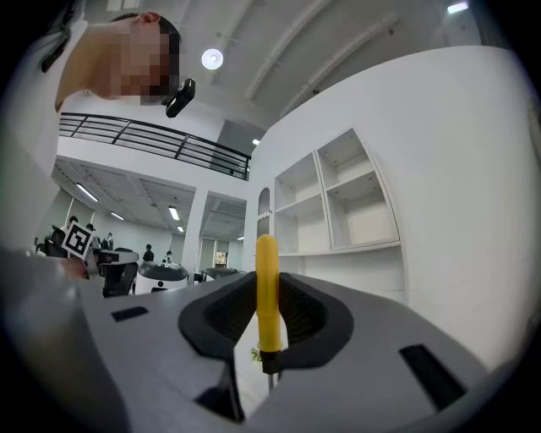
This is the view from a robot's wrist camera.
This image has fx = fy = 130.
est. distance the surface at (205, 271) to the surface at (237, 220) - 9.3 ft
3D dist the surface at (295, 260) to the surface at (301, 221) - 1.0 ft
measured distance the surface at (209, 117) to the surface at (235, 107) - 2.8 ft
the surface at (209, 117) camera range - 9.5 ft
